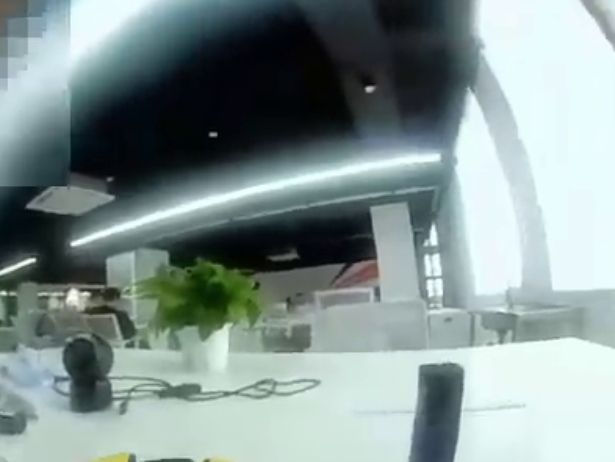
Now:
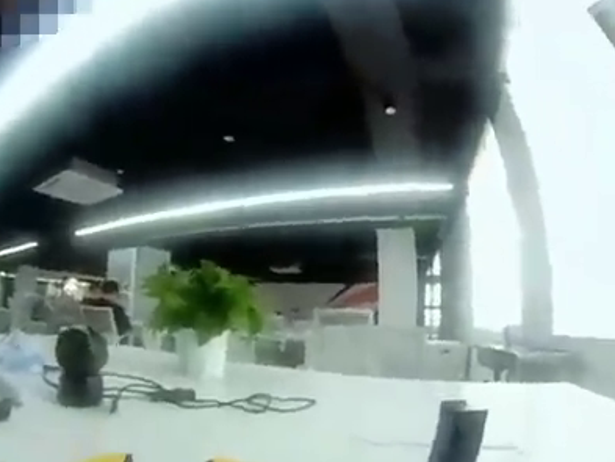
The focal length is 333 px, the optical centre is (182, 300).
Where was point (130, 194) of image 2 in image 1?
[121, 201]
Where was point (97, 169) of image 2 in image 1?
[87, 179]
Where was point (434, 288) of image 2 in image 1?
[433, 259]
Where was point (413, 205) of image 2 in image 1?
[403, 180]
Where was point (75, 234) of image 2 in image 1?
[72, 245]
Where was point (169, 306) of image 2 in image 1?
[167, 306]
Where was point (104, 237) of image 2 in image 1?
[100, 245]
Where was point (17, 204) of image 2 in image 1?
[12, 222]
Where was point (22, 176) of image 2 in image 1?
[13, 193]
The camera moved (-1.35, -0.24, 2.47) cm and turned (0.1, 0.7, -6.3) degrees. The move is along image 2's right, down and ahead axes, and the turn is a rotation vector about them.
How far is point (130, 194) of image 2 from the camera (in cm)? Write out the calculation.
Same point in image 1: (121, 201)
Lens distortion: small
With the camera's turn undone = (121, 201) rotated by (-0.1, -0.7, 6.3) degrees = (128, 195)
Shift in x = 128 - 130 = -2 px, too small to triangulate
Depth ~ 409.7 cm
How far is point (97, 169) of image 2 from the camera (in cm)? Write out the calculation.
Same point in image 1: (87, 179)
Lens distortion: too large to triangulate
Depth ~ 346.6 cm
